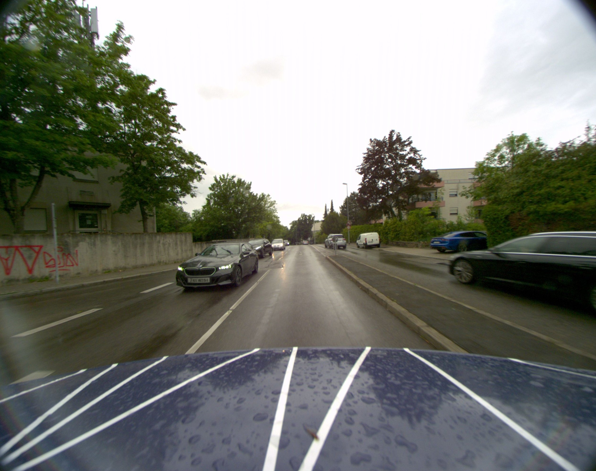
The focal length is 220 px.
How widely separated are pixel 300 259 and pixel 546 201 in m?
12.2

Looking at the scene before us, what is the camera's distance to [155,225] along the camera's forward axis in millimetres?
18555

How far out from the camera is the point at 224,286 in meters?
6.51

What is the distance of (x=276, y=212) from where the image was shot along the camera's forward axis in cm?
6463

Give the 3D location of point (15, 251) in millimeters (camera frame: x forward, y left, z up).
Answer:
(8314, 11057, -640)

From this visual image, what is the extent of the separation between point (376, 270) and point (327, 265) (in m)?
2.87

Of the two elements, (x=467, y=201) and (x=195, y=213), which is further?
(x=195, y=213)

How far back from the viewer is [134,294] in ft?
23.6

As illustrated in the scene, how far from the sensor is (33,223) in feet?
44.9

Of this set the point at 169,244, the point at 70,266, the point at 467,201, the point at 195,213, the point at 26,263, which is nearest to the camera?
the point at 26,263

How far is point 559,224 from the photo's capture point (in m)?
8.82

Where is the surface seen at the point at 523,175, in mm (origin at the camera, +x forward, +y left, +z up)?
(10976, -11307, 3000)

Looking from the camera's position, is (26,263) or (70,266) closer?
(26,263)

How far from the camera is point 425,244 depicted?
19592mm

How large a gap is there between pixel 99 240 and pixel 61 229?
7.18 m

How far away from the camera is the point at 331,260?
509 inches

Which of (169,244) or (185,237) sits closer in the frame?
(169,244)

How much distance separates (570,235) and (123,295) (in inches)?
657

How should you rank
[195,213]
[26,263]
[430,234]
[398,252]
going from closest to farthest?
[26,263]
[398,252]
[430,234]
[195,213]

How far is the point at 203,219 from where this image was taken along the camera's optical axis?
41.6 meters

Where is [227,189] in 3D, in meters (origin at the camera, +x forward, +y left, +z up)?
(36.49, 11.99, 7.65)

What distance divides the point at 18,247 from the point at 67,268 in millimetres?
1707

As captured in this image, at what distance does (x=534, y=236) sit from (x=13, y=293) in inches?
825
